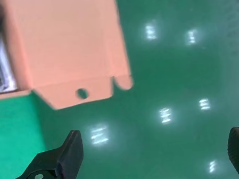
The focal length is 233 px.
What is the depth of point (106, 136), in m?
0.514
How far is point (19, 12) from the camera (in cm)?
37.7
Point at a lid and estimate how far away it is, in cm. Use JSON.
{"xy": [62, 40], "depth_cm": 42.7}
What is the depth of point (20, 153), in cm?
41.4
